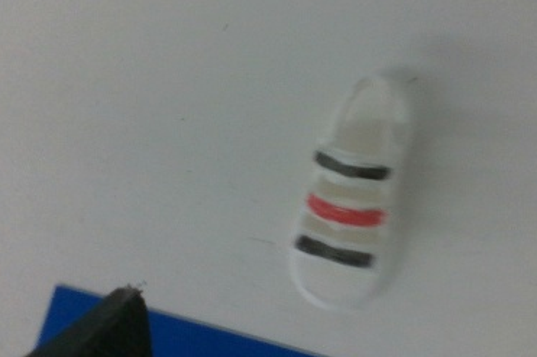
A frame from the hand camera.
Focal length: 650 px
Given the gripper's current pointing direction, how far ahead of the fingertips is the shoe at (x=352, y=208)? Round it. 21 cm
Which way to the shoe at (x=352, y=208) from the tool tip, left or right? Right
